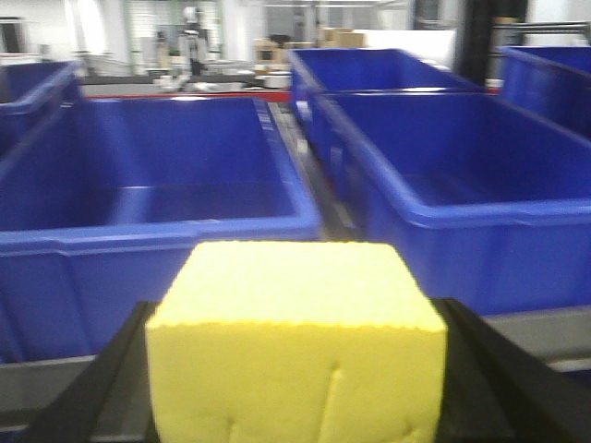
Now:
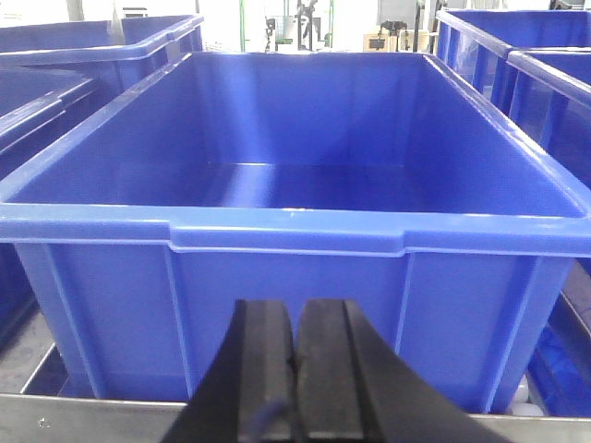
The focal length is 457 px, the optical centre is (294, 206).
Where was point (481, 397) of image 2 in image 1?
hidden
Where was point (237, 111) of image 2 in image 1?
[116, 145]
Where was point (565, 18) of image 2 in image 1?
[381, 55]
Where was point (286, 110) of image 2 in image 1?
[157, 142]
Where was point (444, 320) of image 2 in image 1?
hidden
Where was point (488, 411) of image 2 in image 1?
hidden
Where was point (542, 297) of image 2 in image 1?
hidden
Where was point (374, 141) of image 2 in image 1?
[231, 163]
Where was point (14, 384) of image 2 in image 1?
out of view
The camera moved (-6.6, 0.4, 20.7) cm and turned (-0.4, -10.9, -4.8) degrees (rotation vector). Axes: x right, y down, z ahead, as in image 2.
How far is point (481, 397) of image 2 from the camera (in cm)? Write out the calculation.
In image 1: hidden, so can't triangulate
Depth by eye ~ 31.3 cm
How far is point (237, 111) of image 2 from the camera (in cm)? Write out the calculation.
In image 1: (116, 145)
Lens distortion: small
With the camera's turn undone = (116, 145) rotated by (0.4, 10.9, 4.8) degrees = (216, 135)
Disparity in y = 135 - 111 = 24 px
Pixels from centre = 135 - 206 = -71 px
Depth = (focal length * move down - pixels from centre * move ahead) / disparity = (457 * 0.4 - (-71) * 20.7) / 24 = (182.8 - (-1469.7)) / 24 = 1652.5 / 24 = 68.9 cm
